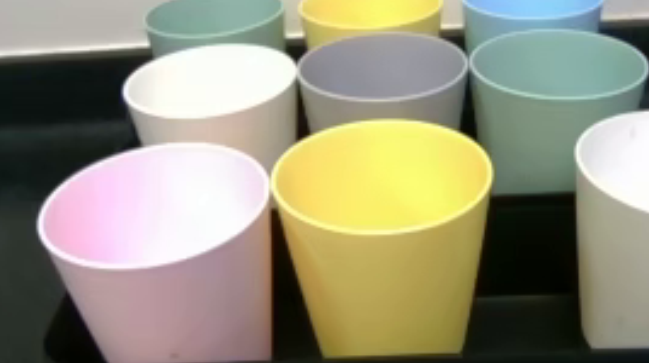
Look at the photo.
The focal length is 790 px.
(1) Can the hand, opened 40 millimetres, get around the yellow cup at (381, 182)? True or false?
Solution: False
